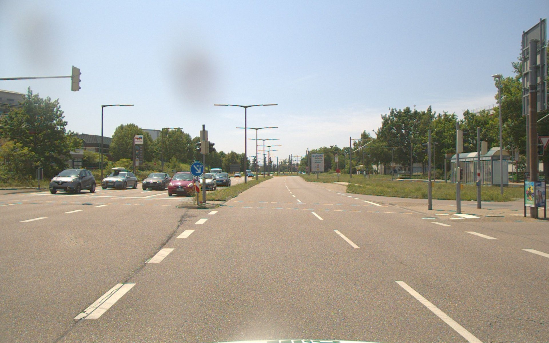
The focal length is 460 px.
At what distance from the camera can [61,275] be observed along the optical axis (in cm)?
683

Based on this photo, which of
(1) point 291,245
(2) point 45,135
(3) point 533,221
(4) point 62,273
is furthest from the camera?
(2) point 45,135

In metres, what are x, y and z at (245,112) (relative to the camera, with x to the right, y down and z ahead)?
(-3.86, -6.21, 53.50)

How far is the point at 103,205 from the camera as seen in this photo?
20722 millimetres

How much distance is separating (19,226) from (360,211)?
12.3 metres

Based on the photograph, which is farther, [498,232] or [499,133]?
[499,133]

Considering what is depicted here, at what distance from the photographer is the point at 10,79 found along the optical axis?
2359cm

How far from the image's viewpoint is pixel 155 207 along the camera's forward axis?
19770 mm

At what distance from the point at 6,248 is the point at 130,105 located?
46704 millimetres

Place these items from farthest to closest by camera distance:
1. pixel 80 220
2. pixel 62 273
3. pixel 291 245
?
pixel 80 220 > pixel 291 245 > pixel 62 273

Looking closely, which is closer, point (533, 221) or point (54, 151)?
point (533, 221)

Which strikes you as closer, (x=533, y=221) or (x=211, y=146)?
(x=533, y=221)

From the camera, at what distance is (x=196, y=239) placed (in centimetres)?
1068

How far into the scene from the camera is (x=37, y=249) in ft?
29.2

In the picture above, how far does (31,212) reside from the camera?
16.5 metres

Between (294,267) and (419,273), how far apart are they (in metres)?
1.98

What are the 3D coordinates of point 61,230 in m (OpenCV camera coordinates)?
(-5.60, 1.52, 11.89)

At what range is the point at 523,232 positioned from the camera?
12.5m

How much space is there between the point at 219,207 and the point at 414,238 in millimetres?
10587

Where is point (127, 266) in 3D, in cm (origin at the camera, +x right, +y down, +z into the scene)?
(-246, 151, 748)

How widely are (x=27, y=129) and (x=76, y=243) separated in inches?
1811

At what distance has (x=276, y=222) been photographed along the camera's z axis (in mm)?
14243

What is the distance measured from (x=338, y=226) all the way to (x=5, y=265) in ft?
27.9
